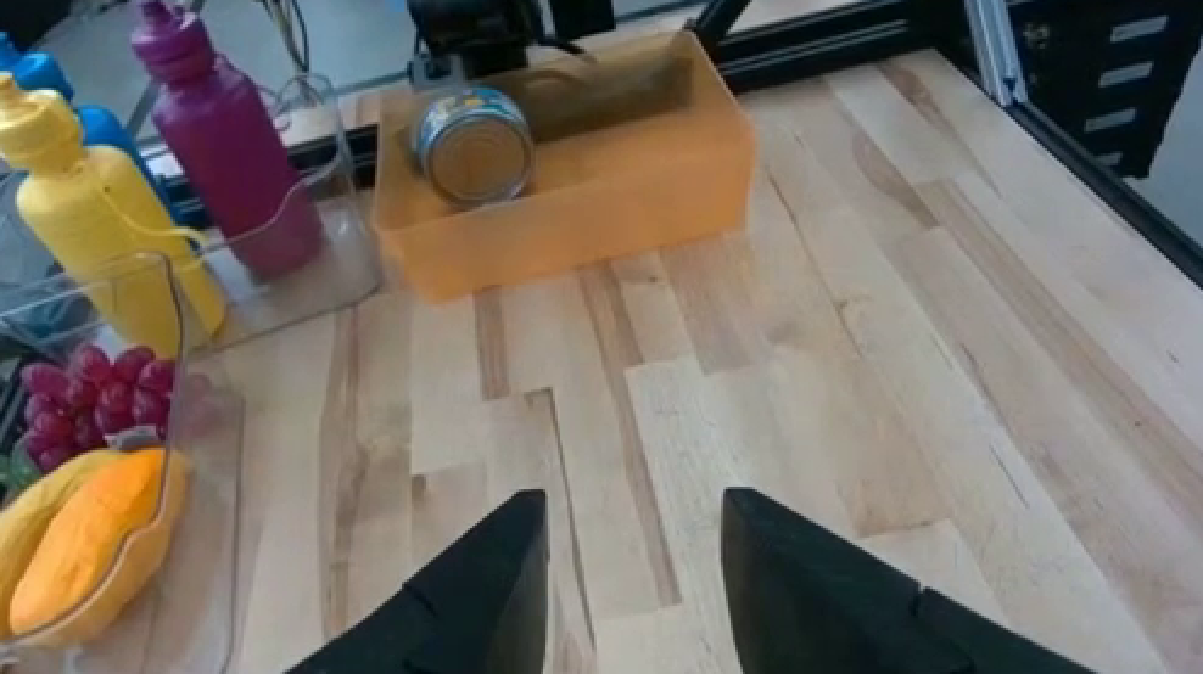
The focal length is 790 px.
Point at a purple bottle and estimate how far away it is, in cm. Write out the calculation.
Position in the image: (210, 115)
Opposite edges: (173, 155), (265, 109)
Span in pixels = √((265 − 173)² + (155 − 109)²) = 103 px
Actual span ≈ 6.9 cm
Depth = focal length × actual span / span in pixels = 790 × 6.9 / 103 = 52.9 cm
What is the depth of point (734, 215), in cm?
53.2
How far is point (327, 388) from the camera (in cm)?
51.3
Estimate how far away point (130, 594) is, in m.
0.41
